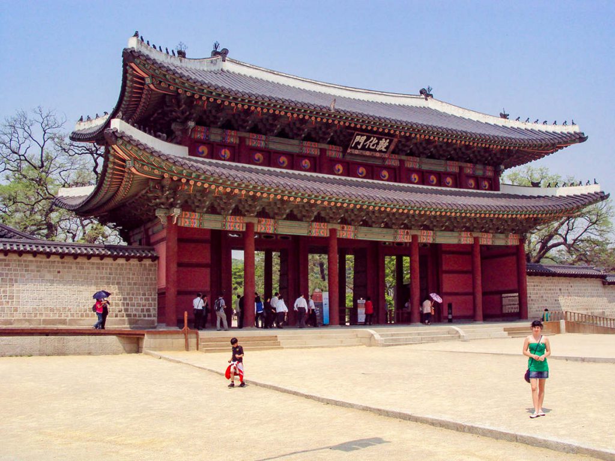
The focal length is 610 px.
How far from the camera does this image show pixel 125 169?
18109mm

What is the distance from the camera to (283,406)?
31.6 ft

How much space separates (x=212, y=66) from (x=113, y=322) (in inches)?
432

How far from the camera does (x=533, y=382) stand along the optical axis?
8008mm

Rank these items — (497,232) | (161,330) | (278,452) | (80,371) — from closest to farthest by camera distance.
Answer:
(278,452), (80,371), (161,330), (497,232)

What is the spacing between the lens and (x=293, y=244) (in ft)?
81.0

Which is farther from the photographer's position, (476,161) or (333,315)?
(476,161)

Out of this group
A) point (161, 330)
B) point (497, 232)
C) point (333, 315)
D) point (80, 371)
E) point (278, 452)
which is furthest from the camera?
point (497, 232)

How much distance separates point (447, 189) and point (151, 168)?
13563 mm

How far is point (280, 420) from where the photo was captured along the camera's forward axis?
8617mm

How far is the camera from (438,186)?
87.4ft

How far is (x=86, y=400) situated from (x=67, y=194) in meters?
18.8

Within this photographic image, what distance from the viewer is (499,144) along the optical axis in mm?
25719

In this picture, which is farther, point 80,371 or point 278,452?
point 80,371

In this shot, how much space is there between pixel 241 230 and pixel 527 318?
42.9 feet

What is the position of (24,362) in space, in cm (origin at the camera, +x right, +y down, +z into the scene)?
(-707, 329, 1530)

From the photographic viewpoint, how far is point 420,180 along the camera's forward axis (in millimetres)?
26328

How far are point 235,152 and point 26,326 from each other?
9.07 meters

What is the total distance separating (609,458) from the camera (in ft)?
20.1

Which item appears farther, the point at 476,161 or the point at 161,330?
the point at 476,161

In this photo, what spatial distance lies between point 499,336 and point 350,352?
7.70 metres

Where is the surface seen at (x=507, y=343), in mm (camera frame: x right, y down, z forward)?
(6507, 3689, 19984)

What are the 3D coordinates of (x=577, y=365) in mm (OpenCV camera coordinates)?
(6091, 3042, 13836)
